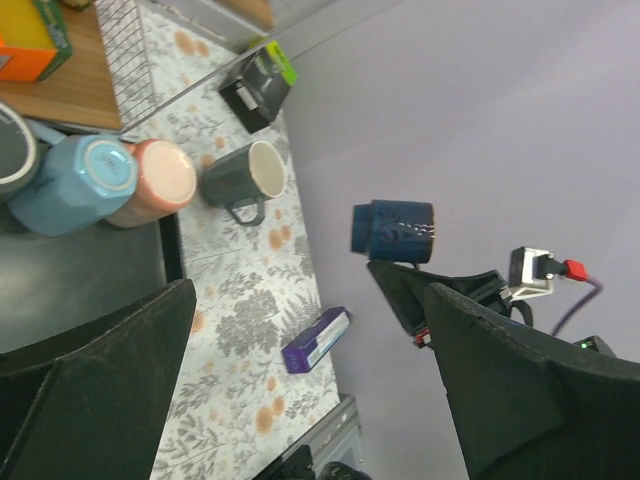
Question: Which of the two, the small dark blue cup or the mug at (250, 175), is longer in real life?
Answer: the mug

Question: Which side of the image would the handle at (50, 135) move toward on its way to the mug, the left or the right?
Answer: right

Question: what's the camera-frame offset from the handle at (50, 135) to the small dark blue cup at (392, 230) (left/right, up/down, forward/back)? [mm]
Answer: 304 mm to the right; 81 mm down; 40 mm forward

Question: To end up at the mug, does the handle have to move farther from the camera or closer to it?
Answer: farther

